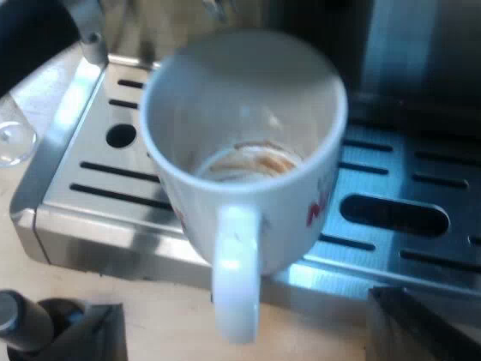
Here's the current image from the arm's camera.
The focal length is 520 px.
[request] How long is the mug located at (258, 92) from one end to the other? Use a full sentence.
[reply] In real life, the mug located at (258, 92) is about 11.5 centimetres long.
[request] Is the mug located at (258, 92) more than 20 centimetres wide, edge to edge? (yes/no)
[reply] No
